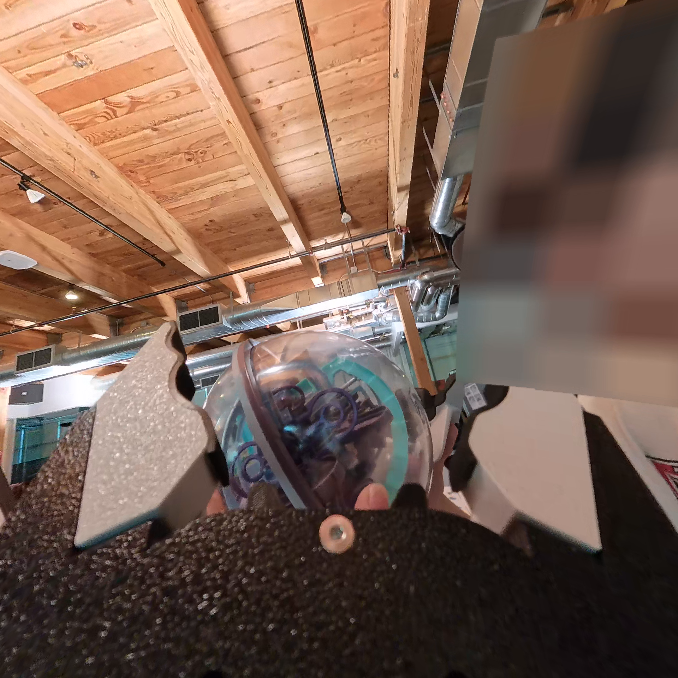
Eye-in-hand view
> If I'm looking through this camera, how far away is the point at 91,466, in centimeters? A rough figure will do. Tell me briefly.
The distance between the lens and the point at 91,466 is 6 cm.
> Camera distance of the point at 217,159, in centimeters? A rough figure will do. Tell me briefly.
The camera sees the point at 217,159 at a depth of 256 cm.
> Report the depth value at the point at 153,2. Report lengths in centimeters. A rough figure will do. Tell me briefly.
Measured from the camera, the point at 153,2 is 134 cm away.
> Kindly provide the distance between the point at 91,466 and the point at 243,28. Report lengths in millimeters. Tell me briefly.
Going straight from the point at 91,466 to the point at 243,28 covers 2654 mm.
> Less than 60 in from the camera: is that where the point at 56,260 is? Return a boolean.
false
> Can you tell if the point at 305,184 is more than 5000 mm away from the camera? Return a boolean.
false
